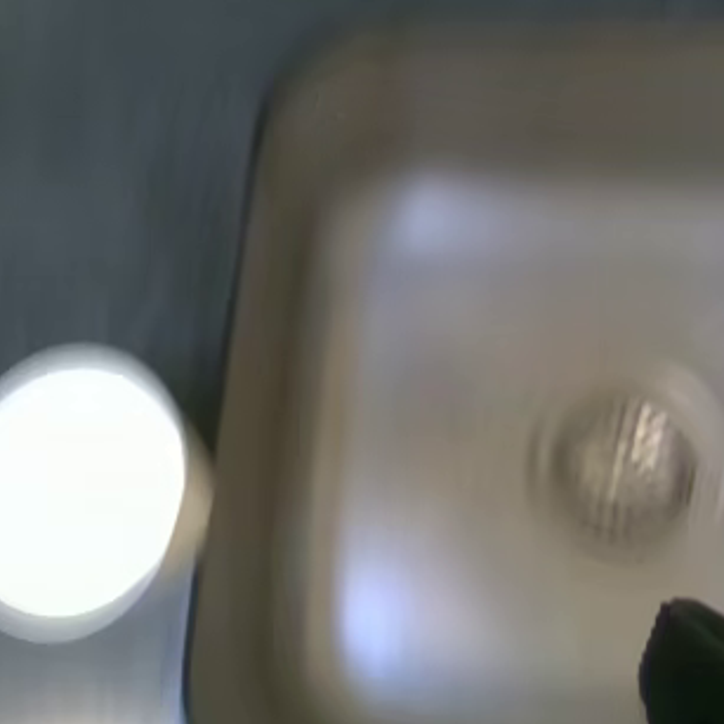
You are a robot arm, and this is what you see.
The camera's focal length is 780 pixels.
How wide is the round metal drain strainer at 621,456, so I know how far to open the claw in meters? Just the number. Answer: 0.061
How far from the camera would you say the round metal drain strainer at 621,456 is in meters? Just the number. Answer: 0.338
